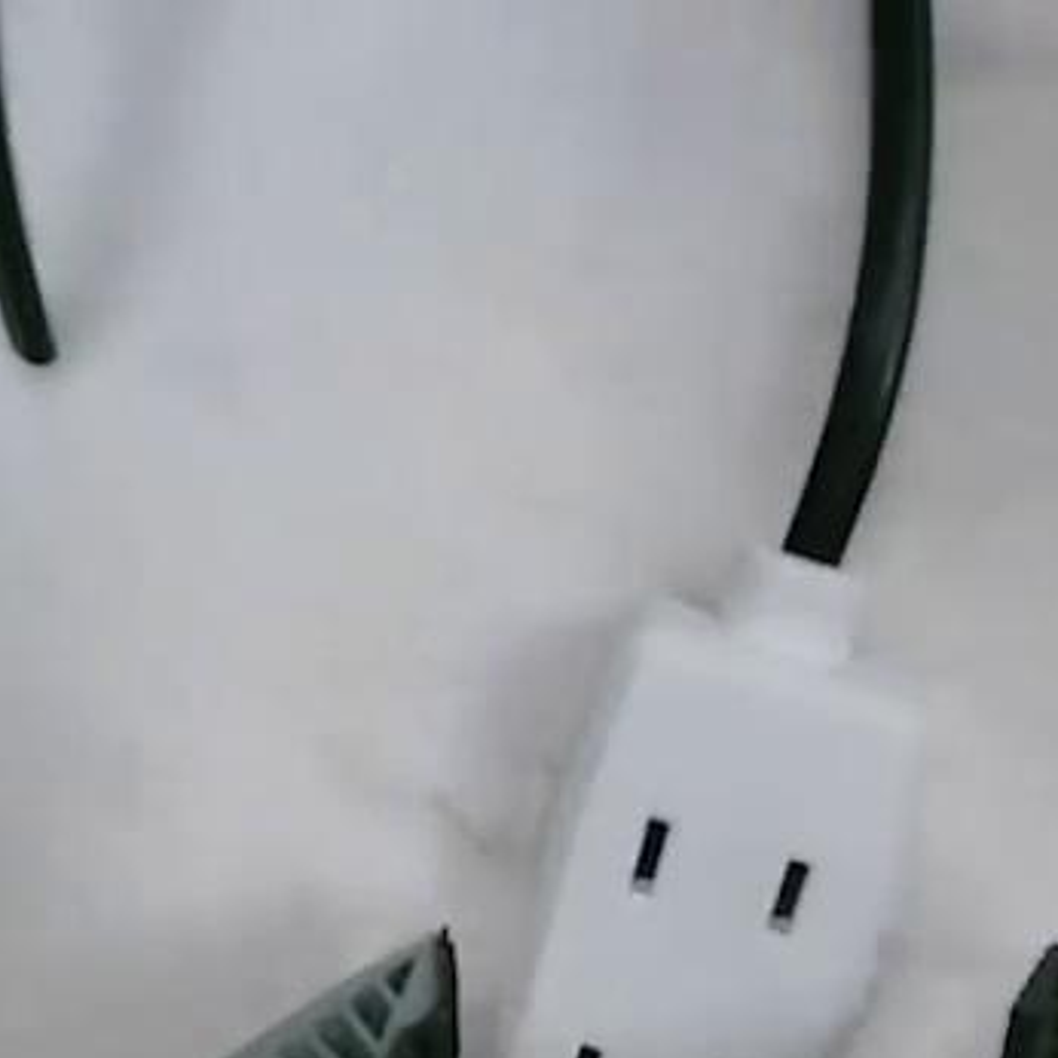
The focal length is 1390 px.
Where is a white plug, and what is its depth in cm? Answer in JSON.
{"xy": [735, 811], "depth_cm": 12.9}
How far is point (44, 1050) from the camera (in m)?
0.16
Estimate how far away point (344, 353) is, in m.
0.13
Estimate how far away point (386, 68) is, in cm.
12.2
